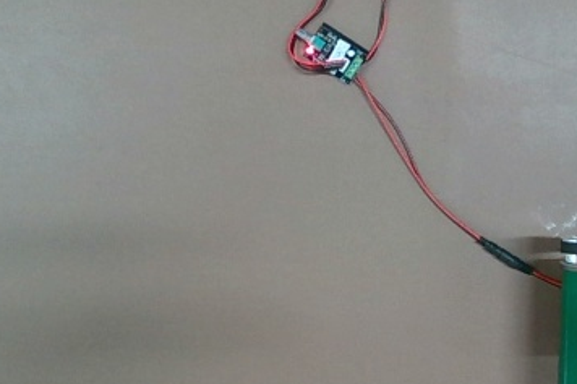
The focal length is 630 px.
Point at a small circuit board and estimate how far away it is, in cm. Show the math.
Pixel: (331, 47)
Edges: (307, 34), (358, 68)
Span in the image = √((358 − 307)² + (68 − 34)²) = 61 px
True span ≈ 5.5 cm
Distance = focal length × true span ÷ span in the image = 630 × 5.5 ÷ 61 = 56.8 cm
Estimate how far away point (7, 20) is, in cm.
55.5
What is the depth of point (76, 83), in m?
0.564
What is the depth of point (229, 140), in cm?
57.5
